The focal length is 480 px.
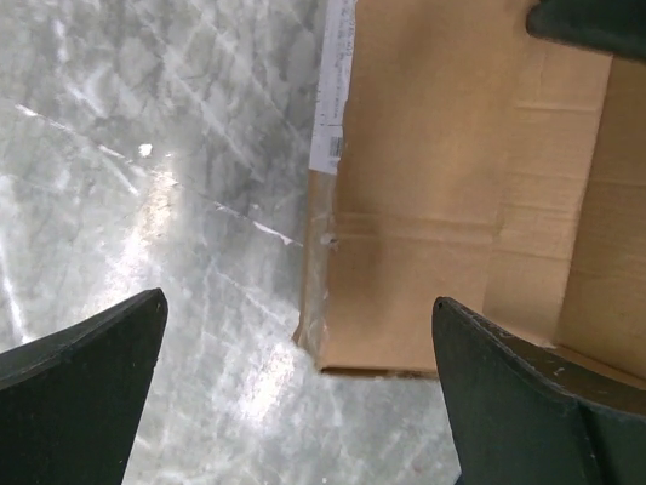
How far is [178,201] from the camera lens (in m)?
0.243

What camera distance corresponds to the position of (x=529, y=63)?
0.239 meters

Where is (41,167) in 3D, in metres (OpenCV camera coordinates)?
(-0.138, -0.037, 0.229)

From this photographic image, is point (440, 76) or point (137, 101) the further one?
point (137, 101)

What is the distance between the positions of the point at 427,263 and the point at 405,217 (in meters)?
0.021

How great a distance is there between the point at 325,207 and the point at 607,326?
0.146 metres

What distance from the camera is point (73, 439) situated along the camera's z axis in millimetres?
94

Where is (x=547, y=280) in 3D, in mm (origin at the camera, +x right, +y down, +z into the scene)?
(117, 20, 248)

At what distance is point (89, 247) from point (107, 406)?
0.153m

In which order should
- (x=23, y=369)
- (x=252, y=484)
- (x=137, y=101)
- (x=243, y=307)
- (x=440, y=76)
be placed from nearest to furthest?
(x=23, y=369), (x=440, y=76), (x=137, y=101), (x=243, y=307), (x=252, y=484)

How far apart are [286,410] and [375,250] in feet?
0.440

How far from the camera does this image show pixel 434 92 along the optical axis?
18.1 centimetres

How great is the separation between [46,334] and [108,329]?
16.8 cm

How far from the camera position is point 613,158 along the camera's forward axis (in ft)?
0.732

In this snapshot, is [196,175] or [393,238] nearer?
[393,238]

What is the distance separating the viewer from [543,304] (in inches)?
9.84

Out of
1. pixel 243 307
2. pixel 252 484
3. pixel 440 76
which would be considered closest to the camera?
pixel 440 76

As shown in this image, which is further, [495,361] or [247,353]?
[247,353]

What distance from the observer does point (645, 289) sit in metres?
0.206

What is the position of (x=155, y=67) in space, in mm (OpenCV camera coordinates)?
(-81, -85, 229)

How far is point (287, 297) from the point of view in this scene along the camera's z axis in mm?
262

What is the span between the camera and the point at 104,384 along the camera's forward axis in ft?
0.351

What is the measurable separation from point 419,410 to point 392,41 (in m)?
0.213
